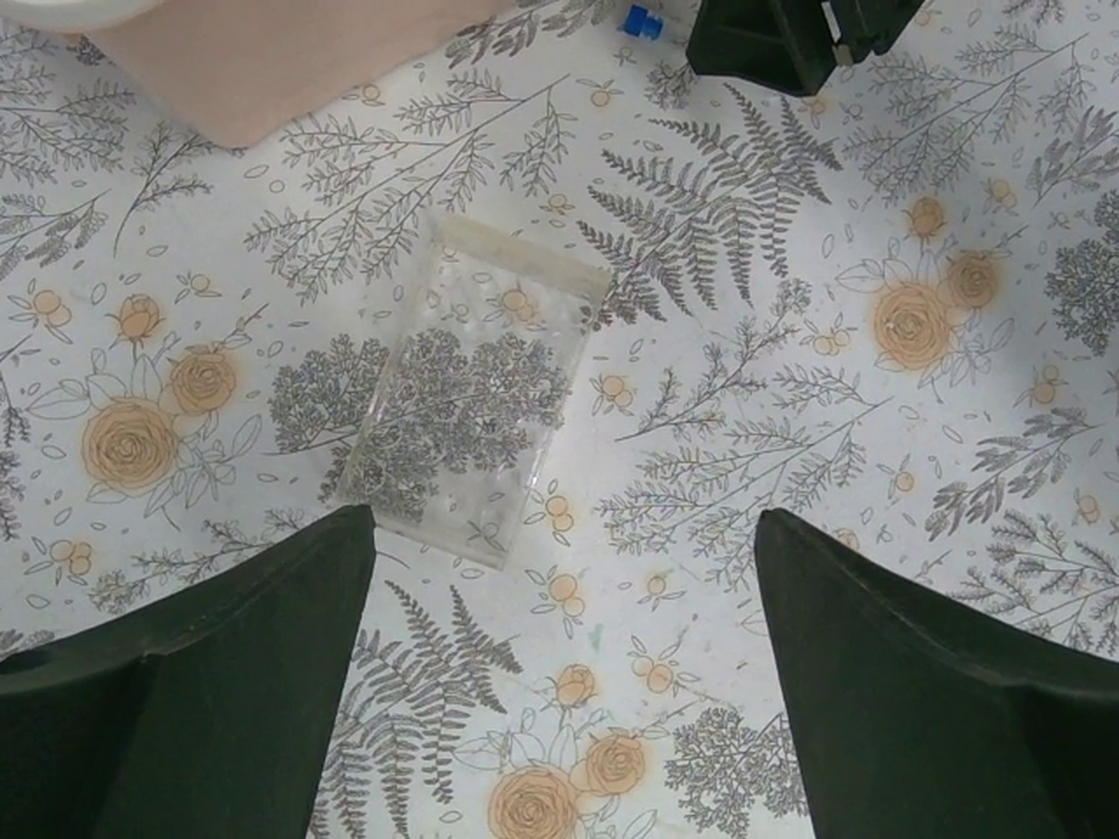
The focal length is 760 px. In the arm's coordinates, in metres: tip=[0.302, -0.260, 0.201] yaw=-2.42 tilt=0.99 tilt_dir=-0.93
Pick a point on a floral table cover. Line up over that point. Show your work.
Floral table cover: pixel (952, 341)
Going straight down, the gripper lands at: (514, 515)
Error right in the image ≈ 0.216 m
Error up in the image ≈ 0.088 m
Image right, in the arm's axes = (cos(yaw), sin(yaw)) = (cos(-2.42), sin(-2.42)) = (-0.751, -0.661)
Image up, in the arm's axes = (-sin(yaw), cos(yaw)) = (0.661, -0.751)
Move = error right × image right + error up × image up = 0.216 × (-0.751, -0.661) + 0.088 × (0.661, -0.751) = (-0.104, -0.209) m
Target = tip + move = (0.302, -0.260) + (-0.104, -0.209) = (0.198, -0.469) m
Length of the move = √((-0.104)² + (-0.209)²) = 0.233 m
Lined up already (within 0.02 m)? 0.233 ≥ 0.02, so no
